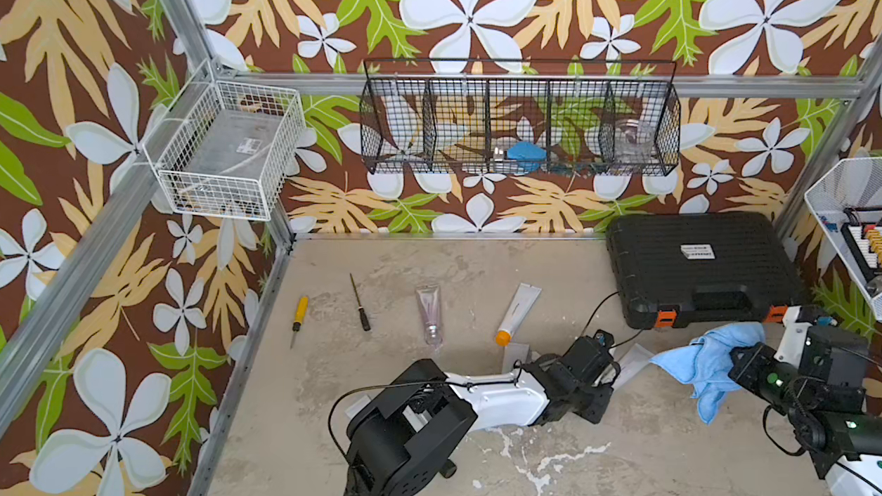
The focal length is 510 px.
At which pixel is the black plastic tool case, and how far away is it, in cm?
(679, 268), 110.2 cm
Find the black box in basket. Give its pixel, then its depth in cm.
(872, 244), 84.6 cm
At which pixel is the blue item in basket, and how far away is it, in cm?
(528, 154), 96.3 cm
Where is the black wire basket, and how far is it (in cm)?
(430, 117), 99.4 cm
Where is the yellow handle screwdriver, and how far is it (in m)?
(303, 304), 1.095 m
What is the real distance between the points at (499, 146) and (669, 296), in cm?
44.8
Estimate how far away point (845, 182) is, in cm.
103.7
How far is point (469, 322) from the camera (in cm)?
107.7
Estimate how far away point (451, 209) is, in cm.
121.4
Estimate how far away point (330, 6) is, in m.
0.859
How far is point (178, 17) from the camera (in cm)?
84.0
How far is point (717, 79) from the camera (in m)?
0.956
